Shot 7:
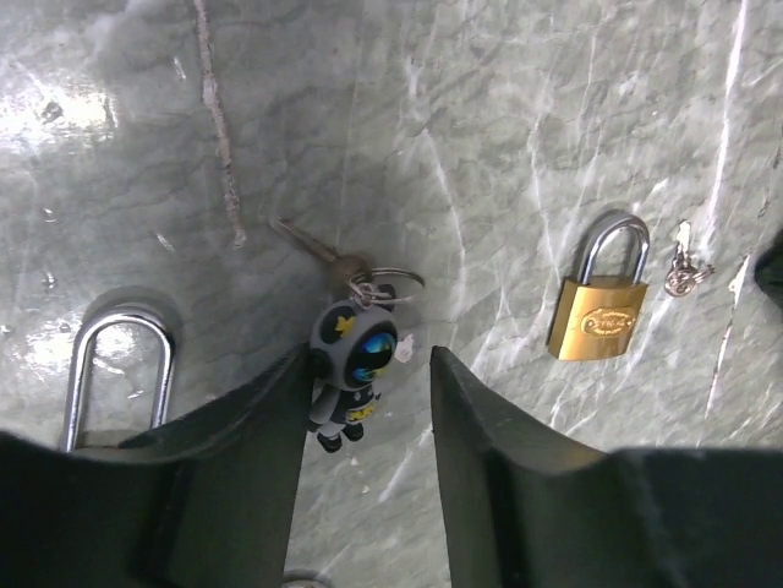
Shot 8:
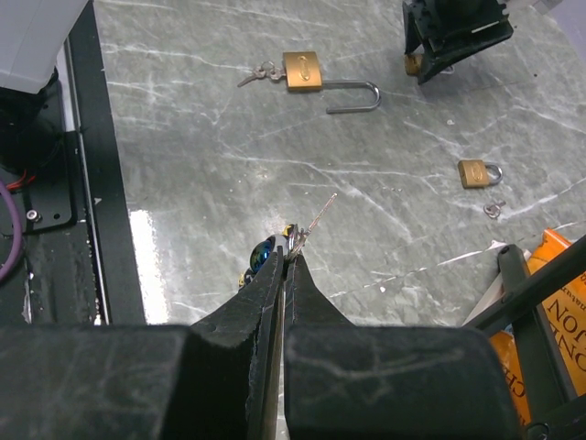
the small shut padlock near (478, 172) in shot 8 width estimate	3.9 centimetres
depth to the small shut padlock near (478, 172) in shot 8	46.2 centimetres
